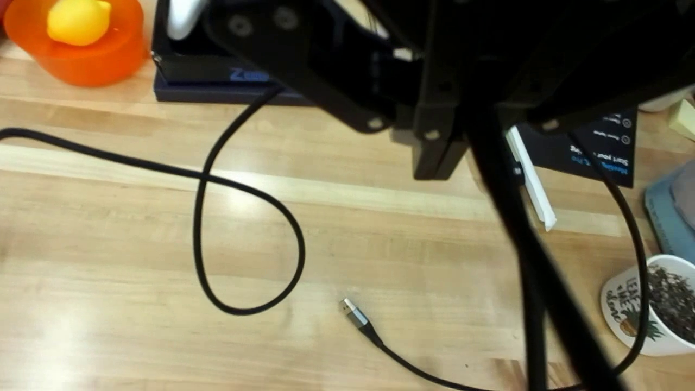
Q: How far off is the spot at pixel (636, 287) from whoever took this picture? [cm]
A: 35.5cm
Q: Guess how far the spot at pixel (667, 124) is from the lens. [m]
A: 0.504m
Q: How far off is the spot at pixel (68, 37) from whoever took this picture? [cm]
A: 36.6cm
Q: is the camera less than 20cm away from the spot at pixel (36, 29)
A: nope
